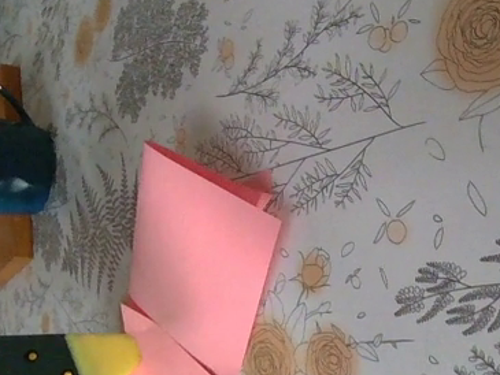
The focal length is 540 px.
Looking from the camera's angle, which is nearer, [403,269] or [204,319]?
[403,269]

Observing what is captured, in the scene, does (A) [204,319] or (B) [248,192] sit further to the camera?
(A) [204,319]

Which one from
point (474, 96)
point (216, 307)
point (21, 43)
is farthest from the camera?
point (21, 43)

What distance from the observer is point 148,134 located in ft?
1.190

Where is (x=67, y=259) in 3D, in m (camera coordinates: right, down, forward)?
(-0.152, 0.062, 0.466)

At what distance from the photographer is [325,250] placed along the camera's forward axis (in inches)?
8.94

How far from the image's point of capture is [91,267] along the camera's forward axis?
16.83 inches

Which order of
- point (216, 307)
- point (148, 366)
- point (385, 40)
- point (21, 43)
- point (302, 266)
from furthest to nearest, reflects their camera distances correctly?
point (21, 43), point (148, 366), point (216, 307), point (302, 266), point (385, 40)

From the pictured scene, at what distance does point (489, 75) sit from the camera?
0.566ft

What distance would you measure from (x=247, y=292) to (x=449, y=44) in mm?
143

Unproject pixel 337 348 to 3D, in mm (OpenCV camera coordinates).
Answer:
(36, 67, 216)

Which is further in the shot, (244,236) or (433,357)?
(244,236)

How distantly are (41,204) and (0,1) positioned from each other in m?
0.315

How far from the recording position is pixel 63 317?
0.468 metres

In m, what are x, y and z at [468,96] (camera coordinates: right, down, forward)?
(0.074, -0.031, 0.178)

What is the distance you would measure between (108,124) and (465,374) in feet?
1.049

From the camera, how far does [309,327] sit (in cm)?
23.1

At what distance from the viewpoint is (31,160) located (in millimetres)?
489

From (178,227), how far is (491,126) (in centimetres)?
16.6

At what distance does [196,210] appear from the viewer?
0.272 meters

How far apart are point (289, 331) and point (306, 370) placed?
0.019 m

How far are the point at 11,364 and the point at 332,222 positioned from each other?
151 mm

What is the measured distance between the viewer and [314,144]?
0.777ft
